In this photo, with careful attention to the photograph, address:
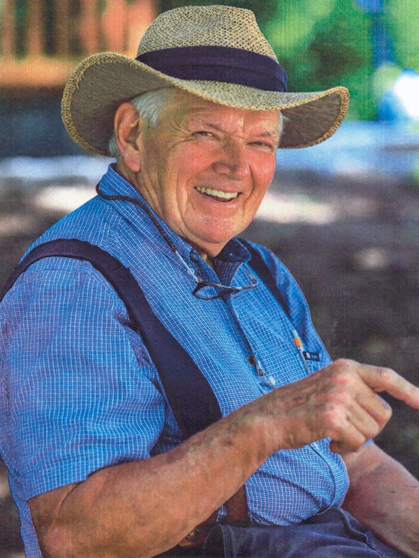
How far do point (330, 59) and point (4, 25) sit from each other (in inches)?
60.1

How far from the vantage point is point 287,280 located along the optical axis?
2.12m

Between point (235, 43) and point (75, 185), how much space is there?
1.98m

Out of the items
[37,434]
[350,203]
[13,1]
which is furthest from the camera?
[350,203]

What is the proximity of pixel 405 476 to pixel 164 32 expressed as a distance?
1364mm

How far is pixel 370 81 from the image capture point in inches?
138

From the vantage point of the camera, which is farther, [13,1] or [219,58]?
[13,1]

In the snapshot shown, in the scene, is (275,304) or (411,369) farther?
(411,369)

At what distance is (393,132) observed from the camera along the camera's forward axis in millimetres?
3666

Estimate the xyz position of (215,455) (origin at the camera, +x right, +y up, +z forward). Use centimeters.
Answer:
(1, -33, 133)

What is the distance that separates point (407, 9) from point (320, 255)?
1261 millimetres

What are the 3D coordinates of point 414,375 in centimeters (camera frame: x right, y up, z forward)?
(99, -47, 347)

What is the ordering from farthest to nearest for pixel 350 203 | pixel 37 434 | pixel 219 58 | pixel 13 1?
1. pixel 350 203
2. pixel 13 1
3. pixel 219 58
4. pixel 37 434

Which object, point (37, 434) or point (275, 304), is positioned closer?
point (37, 434)

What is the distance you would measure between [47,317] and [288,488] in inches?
25.8

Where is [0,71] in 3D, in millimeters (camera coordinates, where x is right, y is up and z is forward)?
(-933, 929, 3211)

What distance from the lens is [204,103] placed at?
5.76 feet

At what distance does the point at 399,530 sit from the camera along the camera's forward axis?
191 centimetres

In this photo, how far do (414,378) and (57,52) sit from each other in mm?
2257

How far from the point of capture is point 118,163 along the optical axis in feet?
6.22

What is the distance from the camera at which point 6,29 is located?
3.20 metres

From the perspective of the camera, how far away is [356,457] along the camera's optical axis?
6.68ft

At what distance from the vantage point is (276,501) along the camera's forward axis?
61.7 inches
